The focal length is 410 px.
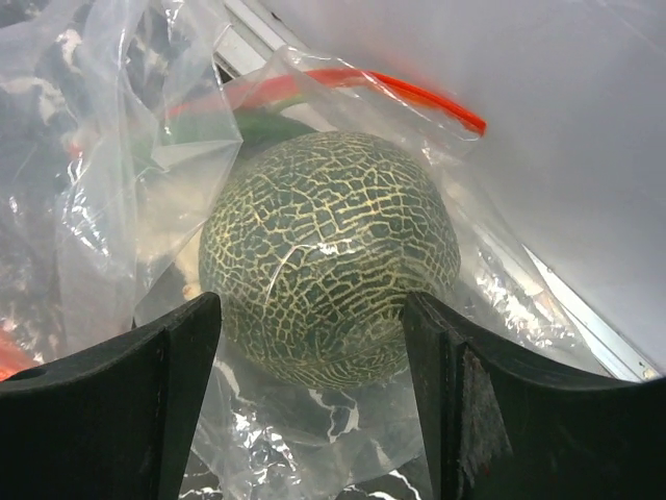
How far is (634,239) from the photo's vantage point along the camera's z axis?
180mm

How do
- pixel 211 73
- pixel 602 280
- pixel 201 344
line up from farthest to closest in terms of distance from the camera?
pixel 211 73 > pixel 602 280 > pixel 201 344

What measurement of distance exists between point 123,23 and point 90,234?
0.151m

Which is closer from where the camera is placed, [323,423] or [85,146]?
[323,423]

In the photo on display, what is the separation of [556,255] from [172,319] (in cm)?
22.1

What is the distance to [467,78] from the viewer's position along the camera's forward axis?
0.194 meters

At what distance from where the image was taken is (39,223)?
28.1cm

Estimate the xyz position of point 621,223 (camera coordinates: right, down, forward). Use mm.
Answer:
(128, -13, 179)

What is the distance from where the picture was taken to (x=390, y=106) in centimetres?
25.7

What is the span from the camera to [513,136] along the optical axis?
0.646 ft

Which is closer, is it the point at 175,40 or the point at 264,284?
the point at 264,284

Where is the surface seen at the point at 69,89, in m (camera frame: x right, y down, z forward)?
(-0.186, -0.116, 0.285)

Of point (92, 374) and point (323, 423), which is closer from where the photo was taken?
point (92, 374)

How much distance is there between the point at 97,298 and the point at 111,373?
215 mm

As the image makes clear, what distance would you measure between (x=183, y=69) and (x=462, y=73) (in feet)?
0.619

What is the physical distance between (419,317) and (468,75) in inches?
5.09

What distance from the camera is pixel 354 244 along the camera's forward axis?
142 millimetres

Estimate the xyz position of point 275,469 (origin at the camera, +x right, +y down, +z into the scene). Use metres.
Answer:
(-0.037, 0.136, 0.257)

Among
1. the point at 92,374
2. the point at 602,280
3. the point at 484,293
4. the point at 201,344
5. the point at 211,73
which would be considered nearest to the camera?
the point at 92,374

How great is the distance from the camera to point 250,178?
0.547ft

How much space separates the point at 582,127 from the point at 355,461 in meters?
0.219

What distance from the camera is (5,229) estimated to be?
0.927 feet

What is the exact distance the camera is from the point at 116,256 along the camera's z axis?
25.9 centimetres
